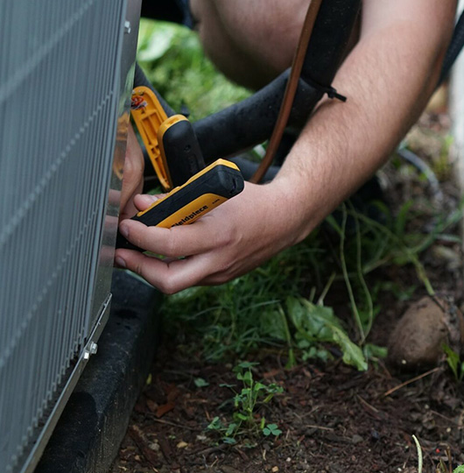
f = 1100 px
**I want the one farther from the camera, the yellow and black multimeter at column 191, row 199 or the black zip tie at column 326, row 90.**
the black zip tie

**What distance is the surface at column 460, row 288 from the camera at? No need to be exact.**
approx. 133 centimeters

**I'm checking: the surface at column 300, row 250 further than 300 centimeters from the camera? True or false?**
false

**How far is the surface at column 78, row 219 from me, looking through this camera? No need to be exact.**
approx. 81 centimeters

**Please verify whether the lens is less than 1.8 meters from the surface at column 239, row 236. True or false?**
true

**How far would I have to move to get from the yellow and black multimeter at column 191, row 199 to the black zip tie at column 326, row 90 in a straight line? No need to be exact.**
approx. 26 centimeters

